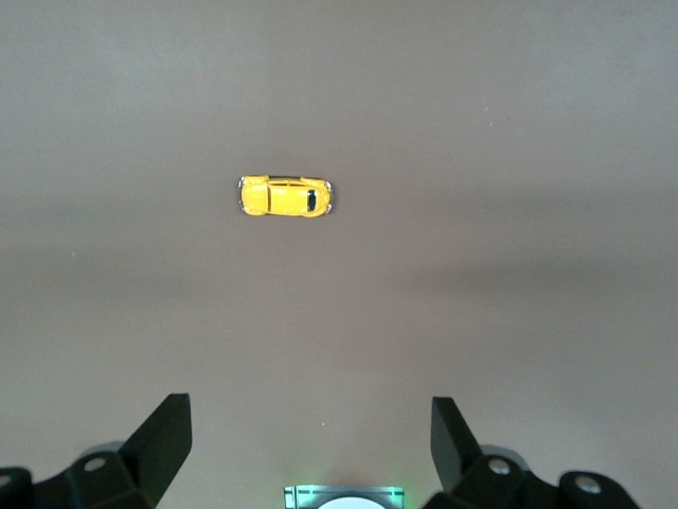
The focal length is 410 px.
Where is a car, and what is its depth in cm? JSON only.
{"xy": [284, 197], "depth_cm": 47.5}
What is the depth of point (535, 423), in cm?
60.9
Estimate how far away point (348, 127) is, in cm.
48.0
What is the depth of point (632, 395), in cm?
58.7
